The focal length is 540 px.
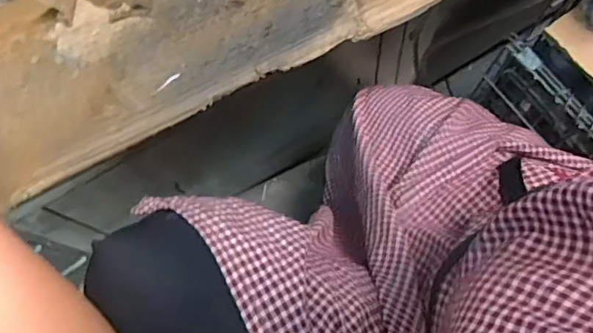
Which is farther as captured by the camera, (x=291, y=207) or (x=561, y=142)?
(x=291, y=207)

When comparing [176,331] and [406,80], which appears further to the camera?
[406,80]

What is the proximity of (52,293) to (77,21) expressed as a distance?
0.976ft

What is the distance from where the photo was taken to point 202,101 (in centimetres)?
48.6

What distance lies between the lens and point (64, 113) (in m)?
0.49

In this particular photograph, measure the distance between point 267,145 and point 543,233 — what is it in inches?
32.14

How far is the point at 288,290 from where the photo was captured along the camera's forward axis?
0.40 m

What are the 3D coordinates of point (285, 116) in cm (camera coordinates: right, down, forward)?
(-2.1, -9.8, 104.8)

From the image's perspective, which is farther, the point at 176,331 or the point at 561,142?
the point at 561,142

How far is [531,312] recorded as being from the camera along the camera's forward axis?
0.841ft

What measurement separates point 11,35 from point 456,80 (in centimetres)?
106.0

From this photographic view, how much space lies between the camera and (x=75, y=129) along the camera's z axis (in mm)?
479

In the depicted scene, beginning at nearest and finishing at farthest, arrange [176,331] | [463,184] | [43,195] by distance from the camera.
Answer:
[176,331] < [43,195] < [463,184]

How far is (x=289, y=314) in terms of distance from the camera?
1.297 ft

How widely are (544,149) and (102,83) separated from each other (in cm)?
43.8

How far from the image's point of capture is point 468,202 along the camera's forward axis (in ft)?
1.71

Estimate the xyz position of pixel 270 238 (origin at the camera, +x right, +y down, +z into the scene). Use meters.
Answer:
(-0.020, 0.057, 0.434)

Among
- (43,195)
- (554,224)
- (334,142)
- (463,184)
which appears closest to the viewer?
(554,224)

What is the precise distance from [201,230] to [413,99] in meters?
0.36

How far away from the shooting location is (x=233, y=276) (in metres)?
0.40

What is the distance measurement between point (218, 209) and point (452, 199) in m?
0.24

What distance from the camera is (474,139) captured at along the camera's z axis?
1.914 ft

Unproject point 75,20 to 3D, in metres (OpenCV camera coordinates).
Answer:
(-0.211, -0.141, 0.525)
